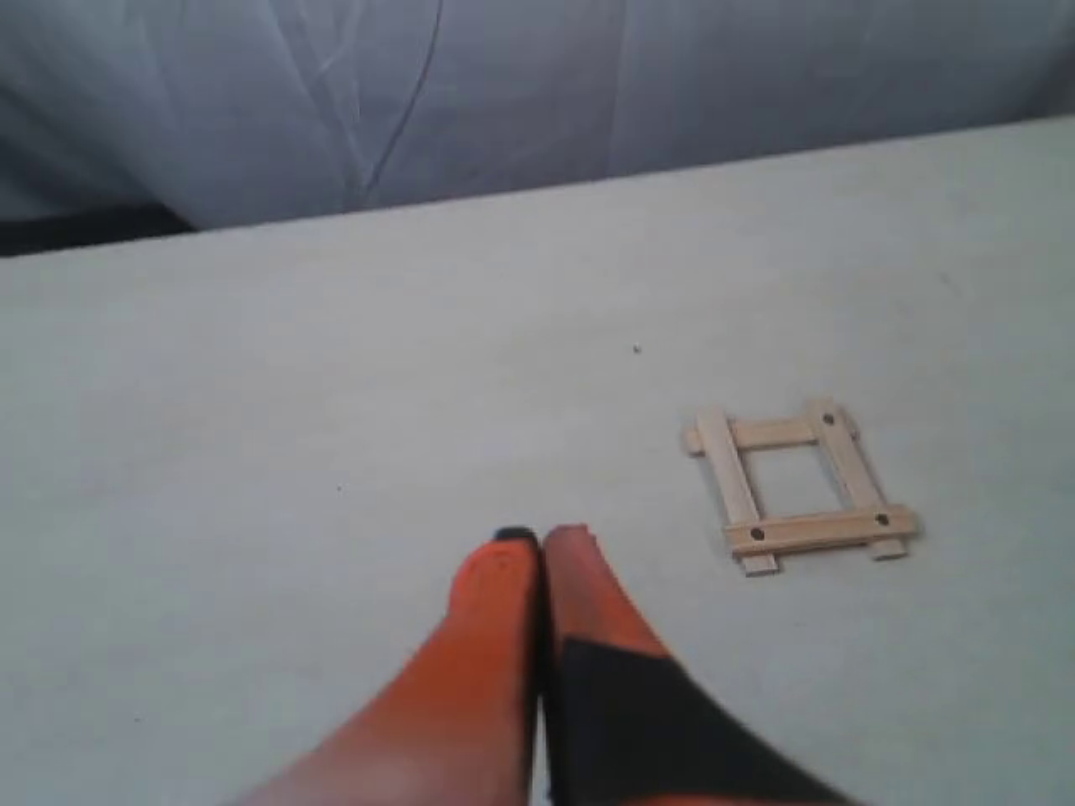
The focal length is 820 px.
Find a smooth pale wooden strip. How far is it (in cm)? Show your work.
Location: (852, 528)
Endpoints: (729, 540), (916, 520)
Size in pixels = √((916 - 729)² + (540 - 520)²) = 188 px
True size ≈ 11.0 cm
Distance = focal length × true size / size in pixels = 820 × 11.0 / 188 = 48.0 cm
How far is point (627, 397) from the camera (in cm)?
55.1
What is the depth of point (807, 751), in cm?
40.0
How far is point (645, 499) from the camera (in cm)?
49.5
